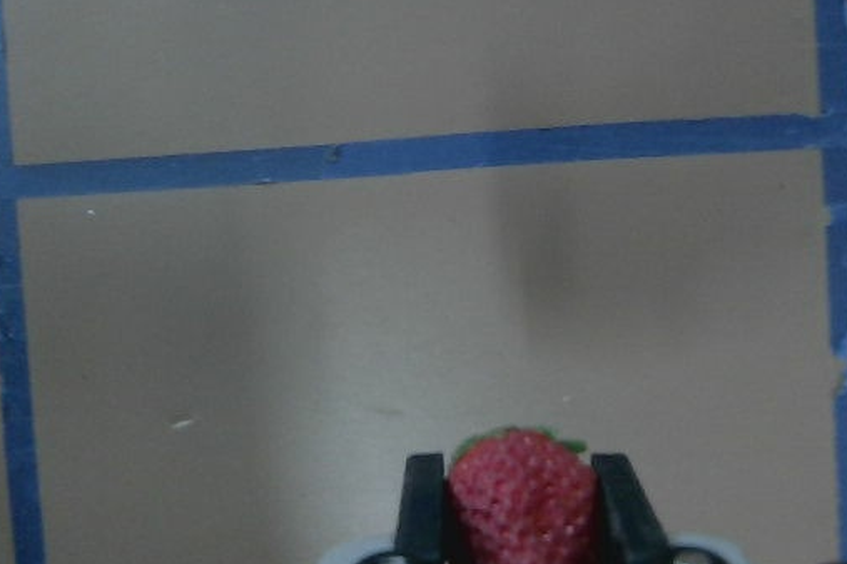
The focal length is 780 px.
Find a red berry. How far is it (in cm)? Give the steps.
Pixel: (520, 488)
Edges: (458, 525), (593, 525)
Size in pixels = 593 - 458 = 135 px
Physical size ≈ 2.3 cm
Depth = focal length * physical size / size in pixels = 780 * 2.3 / 135 = 13.3 cm
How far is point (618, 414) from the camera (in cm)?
21.5
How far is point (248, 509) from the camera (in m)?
0.224
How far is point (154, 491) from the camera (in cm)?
22.6
